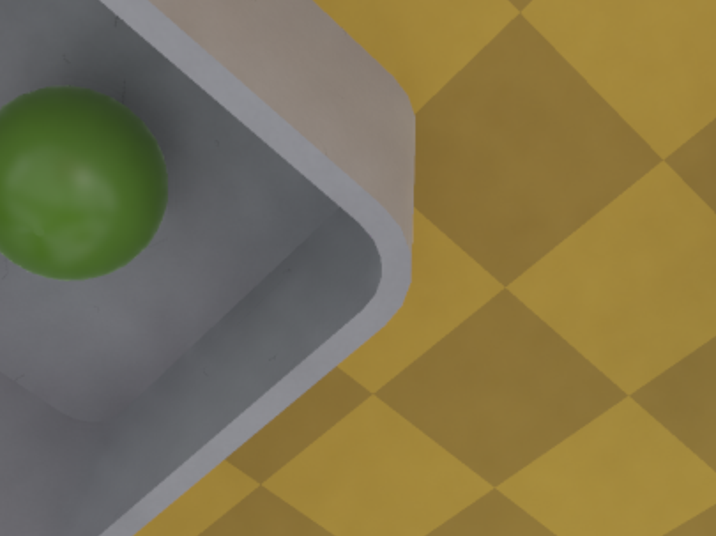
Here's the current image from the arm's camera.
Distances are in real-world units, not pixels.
The spot at x=301, y=354 and the spot at x=234, y=340 sit about 1.3 in from each other.
The spot at x=469, y=503 and the ball located at x=68, y=183 sit about 4.6 in from each other.
The spot at x=234, y=68 and the spot at x=145, y=257 sit about 2.8 in from each other.
